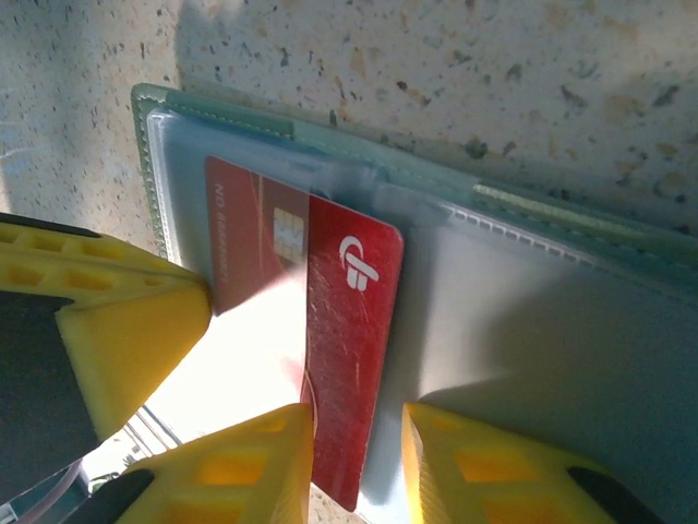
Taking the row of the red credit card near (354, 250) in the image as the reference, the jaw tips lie below it.
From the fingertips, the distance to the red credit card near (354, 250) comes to 4 cm.
